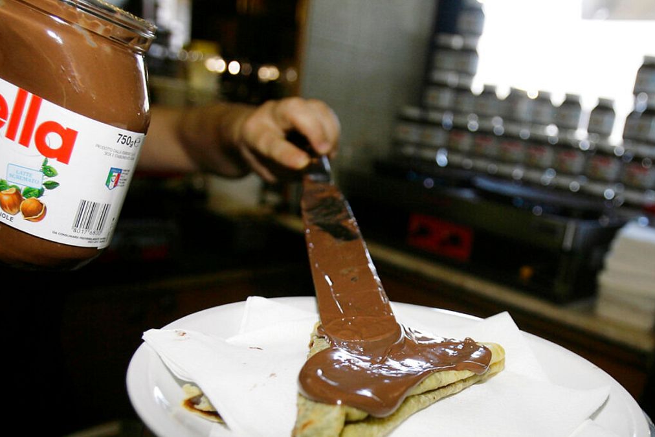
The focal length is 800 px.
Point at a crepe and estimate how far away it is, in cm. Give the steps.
Pixel: (355, 416)
Edges: (184, 406), (501, 369)
Span in the image = √((501 − 184)² + (406 − 369)²) = 319 px
Real span ≈ 21.0 cm
Distance from the camera = focal length × real span ÷ span in the image = 800 × 21.0 ÷ 319 = 52.7 cm
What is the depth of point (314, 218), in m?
0.756
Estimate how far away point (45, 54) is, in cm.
60.4
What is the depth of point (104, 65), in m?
0.628
